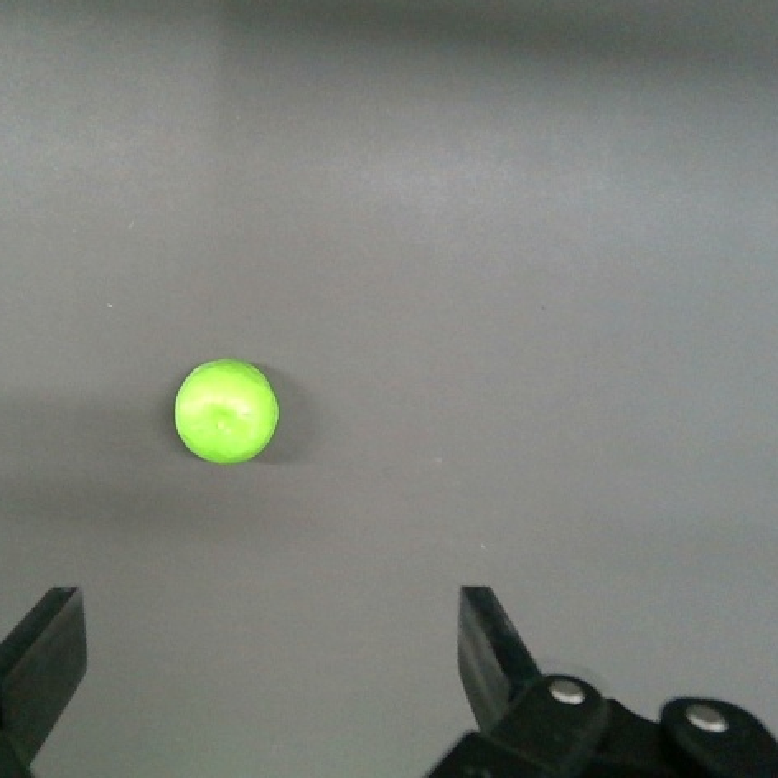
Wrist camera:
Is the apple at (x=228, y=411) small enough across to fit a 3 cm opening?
No
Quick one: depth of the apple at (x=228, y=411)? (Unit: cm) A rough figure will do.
About 45 cm
